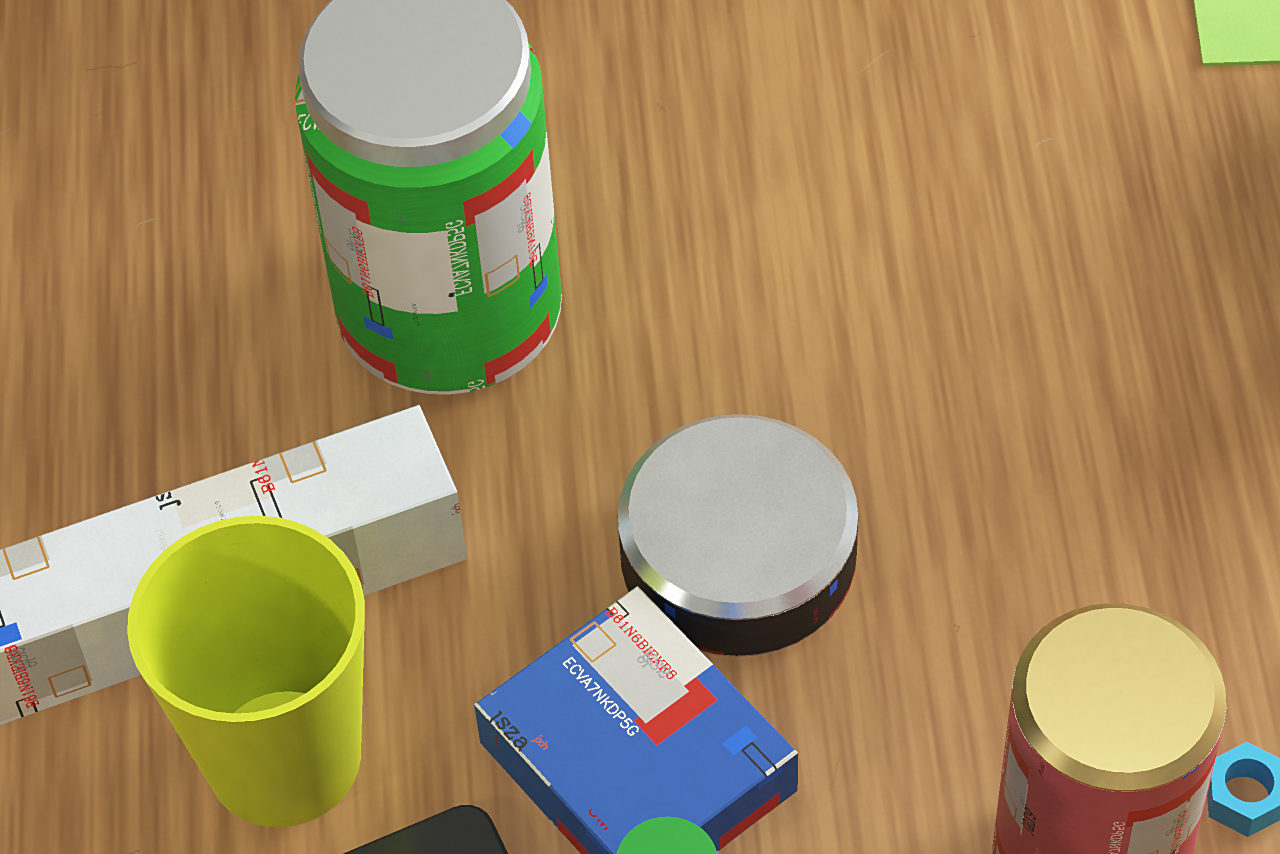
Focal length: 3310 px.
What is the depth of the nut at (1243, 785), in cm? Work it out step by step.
Actual size ≈ 3.1 cm
Edges: (1243, 743), (1243, 834)
Apparent size = 834 − 743 = 91 px
Depth = focal length × actual size ÷ apparent size = 3310 × 3.1 ÷ 91 = 112.8 cm
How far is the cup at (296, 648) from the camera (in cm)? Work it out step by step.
Actual size ≈ 7.2 cm
Edges: (173, 724), (364, 607)
Apparent size = √((364 − 173)² + (724 − 607)²) = 224 px
Depth = focal length × actual size ÷ apparent size = 3310 × 7.2 ÷ 224 = 106.4 cm
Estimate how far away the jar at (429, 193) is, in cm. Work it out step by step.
Actual size ≈ 8.4 cm
Edges: (314, 204), (550, 182)
Apparent size = √((550 − 314)² + (204 − 182)²) = 237 px
Depth = focal length × actual size ÷ apparent size = 3310 × 8.4 ÷ 237 = 117.3 cm
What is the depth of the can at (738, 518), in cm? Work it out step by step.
Actual size ≈ 8.8 cm
Edges: (738, 414), (738, 656)
Apparent size = 656 − 414 = 242 px
Depth = focal length × actual size ÷ apparent size = 3310 × 8.8 ÷ 242 = 120.4 cm
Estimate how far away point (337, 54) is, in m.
1.136
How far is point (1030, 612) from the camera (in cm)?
118.1
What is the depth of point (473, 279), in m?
1.178
